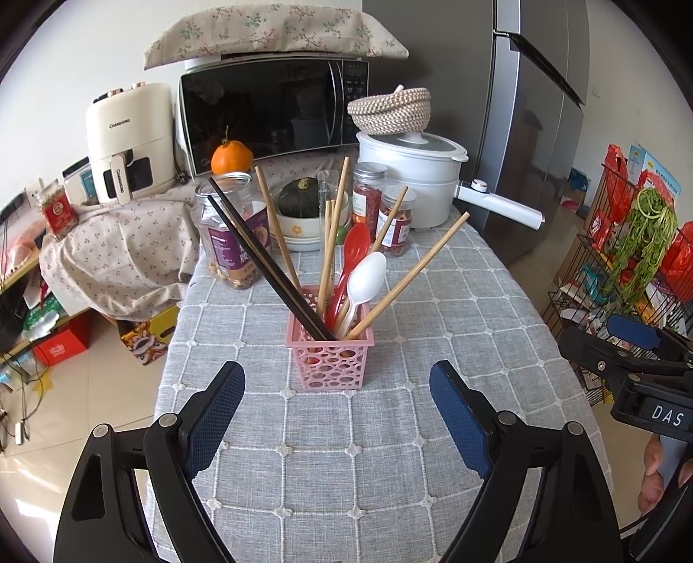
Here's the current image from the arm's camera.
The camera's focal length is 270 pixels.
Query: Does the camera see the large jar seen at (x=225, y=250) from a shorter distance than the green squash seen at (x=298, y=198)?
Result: yes
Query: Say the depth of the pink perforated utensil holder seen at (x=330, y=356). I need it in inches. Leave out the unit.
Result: 9.7
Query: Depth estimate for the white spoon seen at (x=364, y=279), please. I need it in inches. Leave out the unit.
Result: 9.8
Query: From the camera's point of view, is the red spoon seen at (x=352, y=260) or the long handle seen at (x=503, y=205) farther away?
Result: long handle
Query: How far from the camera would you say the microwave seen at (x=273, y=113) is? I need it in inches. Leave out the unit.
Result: 19.5
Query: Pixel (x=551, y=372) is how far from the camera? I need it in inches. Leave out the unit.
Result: 11.4
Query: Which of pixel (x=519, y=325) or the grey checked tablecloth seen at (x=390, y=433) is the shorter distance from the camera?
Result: grey checked tablecloth seen at (x=390, y=433)
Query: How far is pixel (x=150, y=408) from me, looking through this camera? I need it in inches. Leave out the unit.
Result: 21.2
